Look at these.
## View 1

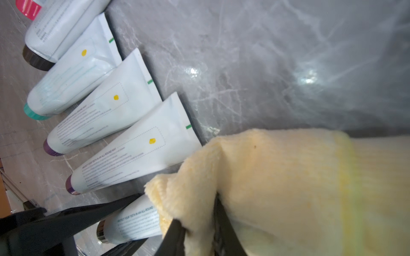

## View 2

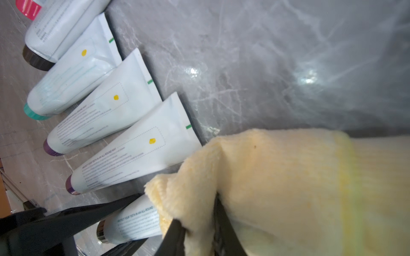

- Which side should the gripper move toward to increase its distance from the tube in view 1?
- Right.
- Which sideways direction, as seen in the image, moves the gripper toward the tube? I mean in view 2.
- Left.
